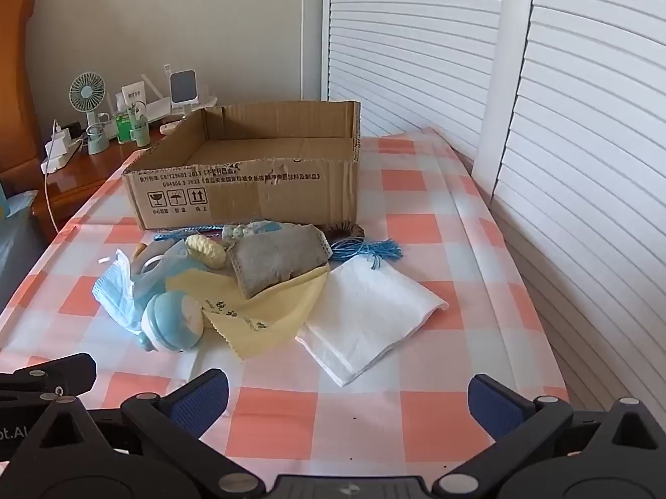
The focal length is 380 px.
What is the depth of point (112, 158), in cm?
68.3
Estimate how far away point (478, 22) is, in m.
0.424
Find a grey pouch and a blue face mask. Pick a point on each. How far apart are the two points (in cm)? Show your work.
Grey pouch: pixel (277, 257), depth ≈ 31.6 cm
Blue face mask: pixel (117, 290), depth ≈ 28.0 cm
Offset across the image ≈ 14.3 cm
Depth offset = 31.6 - 28.0 = 3.6 cm
Distance = sqrt(offset across the image^2 + depth offset^2) = sqrt(14.3^2 + 3.6^2) = 14.7 cm
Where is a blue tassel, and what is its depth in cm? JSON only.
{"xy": [377, 250], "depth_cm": 34.6}
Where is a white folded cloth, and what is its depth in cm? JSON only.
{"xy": [372, 316], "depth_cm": 28.4}
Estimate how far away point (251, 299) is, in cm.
30.0
